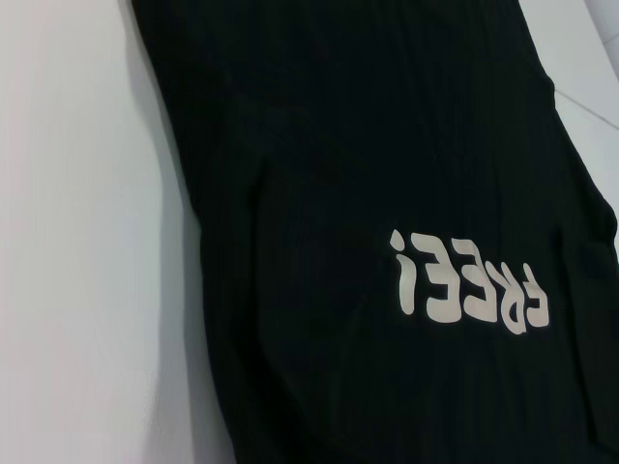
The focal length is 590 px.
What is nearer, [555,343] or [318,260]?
[318,260]

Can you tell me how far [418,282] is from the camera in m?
0.314

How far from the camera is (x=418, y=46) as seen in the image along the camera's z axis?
16.76 inches

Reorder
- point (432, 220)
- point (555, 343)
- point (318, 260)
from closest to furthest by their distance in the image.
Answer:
point (318, 260), point (432, 220), point (555, 343)

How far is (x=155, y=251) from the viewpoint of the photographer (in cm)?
21.4

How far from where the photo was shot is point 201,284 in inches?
8.78

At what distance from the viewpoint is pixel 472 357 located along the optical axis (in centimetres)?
32.3

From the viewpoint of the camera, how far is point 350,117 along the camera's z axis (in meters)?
0.328

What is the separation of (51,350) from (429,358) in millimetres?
184

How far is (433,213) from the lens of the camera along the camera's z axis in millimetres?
354

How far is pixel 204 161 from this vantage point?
0.233 meters

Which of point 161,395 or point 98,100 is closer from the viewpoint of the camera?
point 161,395

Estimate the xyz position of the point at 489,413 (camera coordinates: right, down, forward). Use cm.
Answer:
(9.9, 9.4, 31.5)

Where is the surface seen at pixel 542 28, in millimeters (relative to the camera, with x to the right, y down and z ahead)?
(280, -244, 697)

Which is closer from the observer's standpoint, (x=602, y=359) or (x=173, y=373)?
(x=173, y=373)

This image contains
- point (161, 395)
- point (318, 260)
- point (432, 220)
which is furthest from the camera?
point (432, 220)

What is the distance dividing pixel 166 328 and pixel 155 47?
12.0 cm

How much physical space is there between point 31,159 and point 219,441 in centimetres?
11.4

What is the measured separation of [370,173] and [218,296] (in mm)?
140

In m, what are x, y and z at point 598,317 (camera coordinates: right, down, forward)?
(0.228, 0.063, 0.461)

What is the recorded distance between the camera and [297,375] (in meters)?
0.219

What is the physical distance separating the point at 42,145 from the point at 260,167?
0.083 meters

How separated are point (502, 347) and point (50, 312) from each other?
0.855 ft
